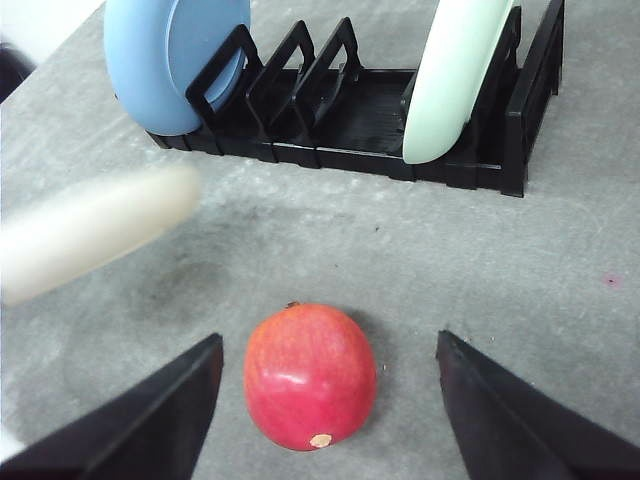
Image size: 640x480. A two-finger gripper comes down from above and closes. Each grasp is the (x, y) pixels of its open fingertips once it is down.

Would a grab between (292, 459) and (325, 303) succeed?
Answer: Yes

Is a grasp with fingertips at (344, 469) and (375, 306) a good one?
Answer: No

